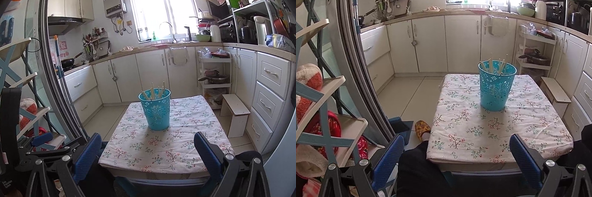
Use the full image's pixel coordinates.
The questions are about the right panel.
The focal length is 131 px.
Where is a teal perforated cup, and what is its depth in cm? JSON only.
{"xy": [496, 87], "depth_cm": 41.0}
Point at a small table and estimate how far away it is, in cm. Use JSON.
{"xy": [456, 147], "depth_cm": 35.9}
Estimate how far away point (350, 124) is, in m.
0.328
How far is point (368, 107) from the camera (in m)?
0.439
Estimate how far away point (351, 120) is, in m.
0.344
